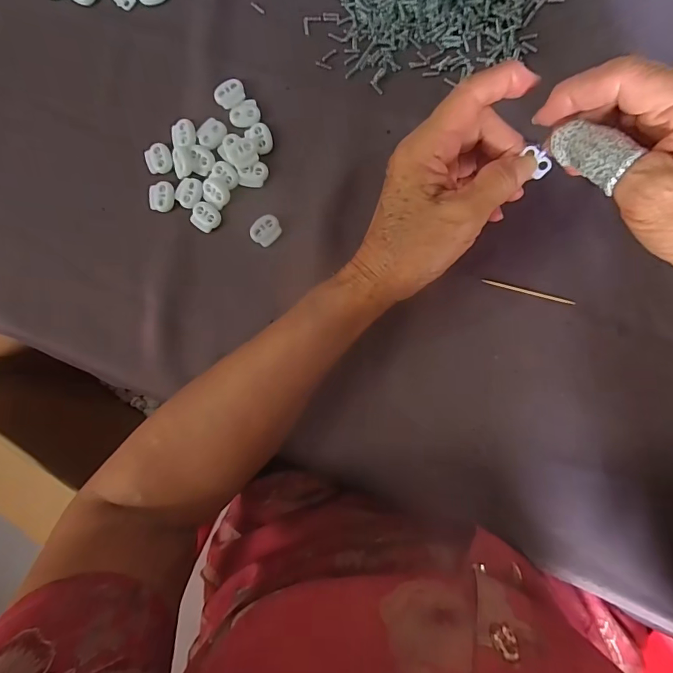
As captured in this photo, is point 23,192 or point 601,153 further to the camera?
point 23,192

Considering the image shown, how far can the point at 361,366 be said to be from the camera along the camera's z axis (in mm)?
295

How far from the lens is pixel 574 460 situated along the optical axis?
0.293 m

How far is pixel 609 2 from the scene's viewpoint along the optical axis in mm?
282

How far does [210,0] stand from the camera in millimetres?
309

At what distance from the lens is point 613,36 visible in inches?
11.10

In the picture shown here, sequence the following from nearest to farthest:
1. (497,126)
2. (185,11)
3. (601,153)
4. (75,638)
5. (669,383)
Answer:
(75,638) → (601,153) → (497,126) → (669,383) → (185,11)

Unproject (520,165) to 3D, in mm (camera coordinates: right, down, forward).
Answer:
(104, -98, 241)

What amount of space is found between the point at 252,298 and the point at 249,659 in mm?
212

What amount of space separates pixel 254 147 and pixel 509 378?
0.794ft

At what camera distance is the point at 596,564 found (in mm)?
294

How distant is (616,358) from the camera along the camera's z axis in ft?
0.936

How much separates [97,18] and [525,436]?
0.448 metres

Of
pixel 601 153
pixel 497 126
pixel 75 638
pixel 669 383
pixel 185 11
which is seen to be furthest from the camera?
pixel 185 11

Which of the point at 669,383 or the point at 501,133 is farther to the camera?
the point at 669,383

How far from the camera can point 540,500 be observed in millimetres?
297

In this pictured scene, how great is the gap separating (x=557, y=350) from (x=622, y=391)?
0.047 meters

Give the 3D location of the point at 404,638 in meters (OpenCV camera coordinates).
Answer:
(0.029, 0.130, 0.190)

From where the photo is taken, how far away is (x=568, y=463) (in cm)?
29.4

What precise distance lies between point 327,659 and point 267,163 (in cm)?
29.0

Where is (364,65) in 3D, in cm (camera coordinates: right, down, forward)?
(2.0, -19.4, 29.7)

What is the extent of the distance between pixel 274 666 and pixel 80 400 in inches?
35.53

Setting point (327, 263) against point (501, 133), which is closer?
point (501, 133)
